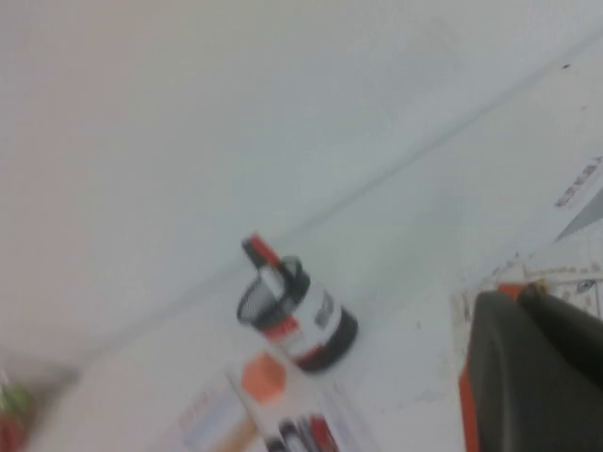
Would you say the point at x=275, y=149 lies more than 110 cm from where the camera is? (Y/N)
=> N.
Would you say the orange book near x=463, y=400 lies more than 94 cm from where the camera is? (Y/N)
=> N.
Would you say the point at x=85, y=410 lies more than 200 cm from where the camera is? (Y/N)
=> N.
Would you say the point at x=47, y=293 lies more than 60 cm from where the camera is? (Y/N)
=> Y.
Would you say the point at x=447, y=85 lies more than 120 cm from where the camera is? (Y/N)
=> N.
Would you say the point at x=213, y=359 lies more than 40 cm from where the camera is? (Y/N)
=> Y.
